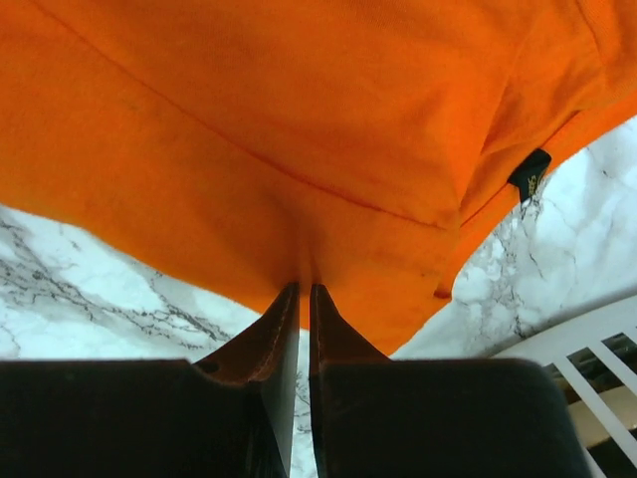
need distance the spot at pixel (355,75) to the spot at pixel (445,210)
[cm] Roughly is fine. Format: JSON
=> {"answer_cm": 7}
need distance the spot at pixel (528,167) to the spot at pixel (198,105)
[cm] Roughly is fine. Format: JSON
=> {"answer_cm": 13}
need distance the spot at pixel (507,191) to the spot at pixel (570,291)
[cm] Roughly is fine. Format: JSON
=> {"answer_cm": 12}
depth from camera for the spot at pixel (199,169)
[cm] Roughly is fine. Format: JSON
=> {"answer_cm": 13}
Can you tell if the spot at pixel (528,167) is closer to the camera than the spot at pixel (570,291)? Format: JSON
=> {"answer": true}
